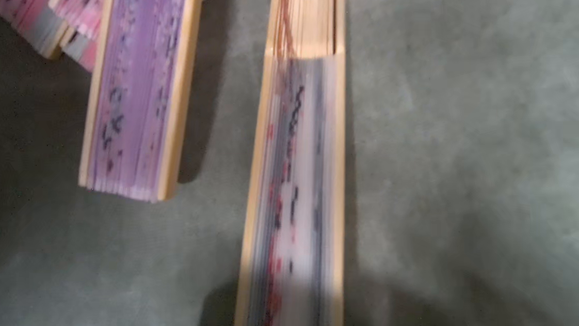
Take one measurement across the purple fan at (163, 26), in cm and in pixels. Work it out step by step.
Physical span ≈ 3.0 cm
Opposite edges: (102, 17), (198, 31)
Apparent span = √((198 - 102)² + (31 - 17)²) = 97 px
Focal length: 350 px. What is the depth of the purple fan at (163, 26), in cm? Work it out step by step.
Distance from the camera = focal length × physical span / apparent span = 350 × 3.0 / 97 = 10.8 cm
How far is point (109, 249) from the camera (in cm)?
10.9
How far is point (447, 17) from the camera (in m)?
0.12
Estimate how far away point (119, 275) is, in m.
0.11
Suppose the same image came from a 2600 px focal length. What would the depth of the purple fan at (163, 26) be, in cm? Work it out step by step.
Distance from the camera = focal length × physical span / apparent span = 2600 × 3.0 / 97 = 80.4 cm
